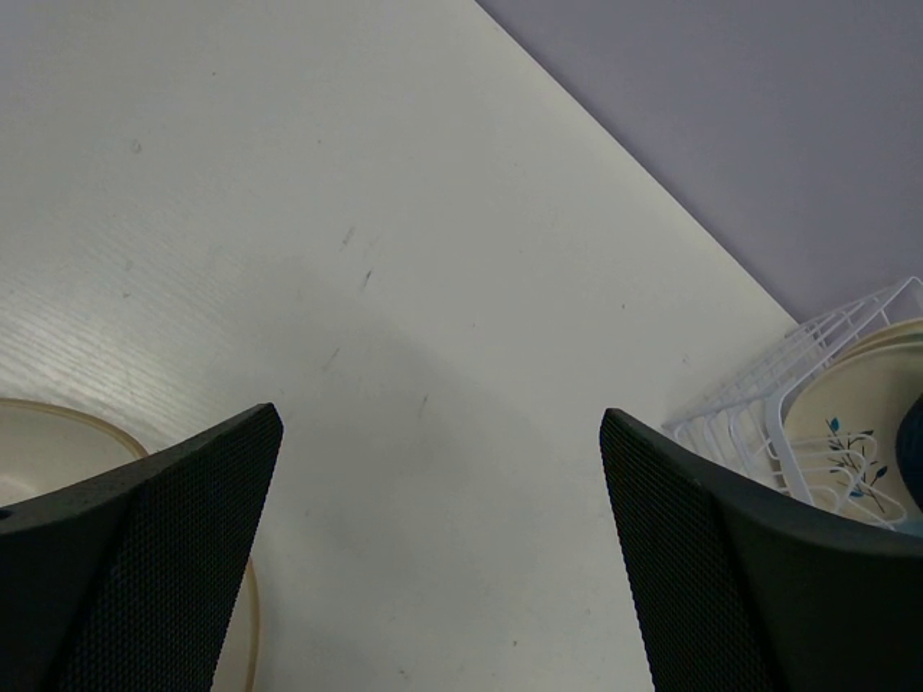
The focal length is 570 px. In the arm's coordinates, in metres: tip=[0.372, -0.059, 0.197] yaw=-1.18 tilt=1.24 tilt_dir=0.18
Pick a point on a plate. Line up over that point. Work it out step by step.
Plate: at (55, 447)
Going straight down, the gripper lands at: (271, 467)
Offset right in the picture ≈ -0.097 m
Offset up in the picture ≈ 0.003 m
Picture right, in the arm's axes = (cos(yaw), sin(yaw)) = (cos(-1.18), sin(-1.18)) = (0.381, -0.925)
Picture up, in the arm's axes = (-sin(yaw), cos(yaw)) = (0.925, 0.381)
Move = offset right * picture right + offset up * picture up = -0.097 * (0.381, -0.925) + 0.003 * (0.925, 0.381) = (-0.034, 0.091) m
New position = tip + move = (0.372, -0.059) + (-0.034, 0.091) = (0.338, 0.032) m
Length of the move = sqrt((-0.034)^2 + 0.091^2) = 0.097 m
Lined up before the move (within 0.02 m)? 0.097 >= 0.02, so no
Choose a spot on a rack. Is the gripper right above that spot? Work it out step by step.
Rack: at (731, 426)
Going straight down, the gripper lands at: (271, 467)
Offset right in the picture ≈ 0.396 m
Offset up in the picture ≈ 0.058 m
Picture right, in the arm's axes = (cos(yaw), sin(yaw)) = (cos(-1.18), sin(-1.18)) = (0.381, -0.925)
Picture up, in the arm's axes = (-sin(yaw), cos(yaw)) = (0.925, 0.381)
Move = offset right * picture right + offset up * picture up = 0.396 * (0.381, -0.925) + 0.058 * (0.925, 0.381) = (0.205, -0.344) m
New position = tip + move = (0.372, -0.059) + (0.205, -0.344) = (0.577, -0.403) m
Length of the move = sqrt(0.205^2 + (-0.344)^2) = 0.400 m
Lined up (within 0.02 m)? 0.400 >= 0.02, so no
